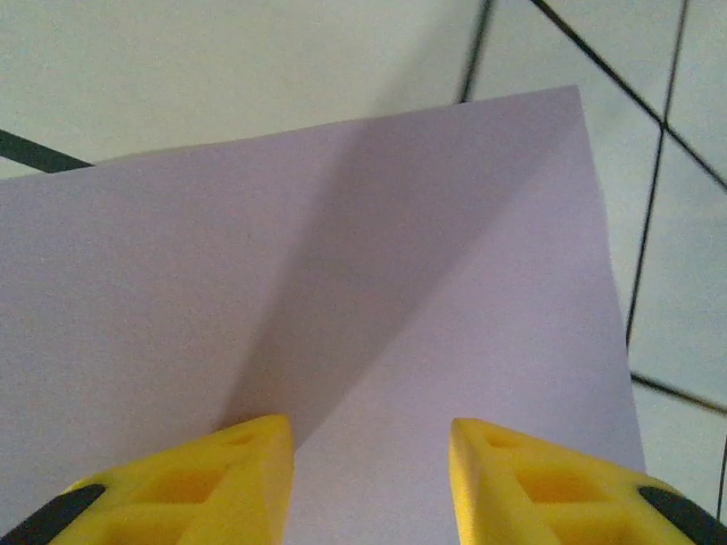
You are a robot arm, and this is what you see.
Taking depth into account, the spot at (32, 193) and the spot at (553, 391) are 6 inches apart.
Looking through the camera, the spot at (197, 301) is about 3 inches away.
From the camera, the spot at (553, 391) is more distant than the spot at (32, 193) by 3 inches.
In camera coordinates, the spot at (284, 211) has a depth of 4 inches.
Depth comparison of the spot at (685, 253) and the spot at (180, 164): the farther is the spot at (685, 253).
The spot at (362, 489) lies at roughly 4 inches from the camera.
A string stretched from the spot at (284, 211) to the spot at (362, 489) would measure 3 inches.
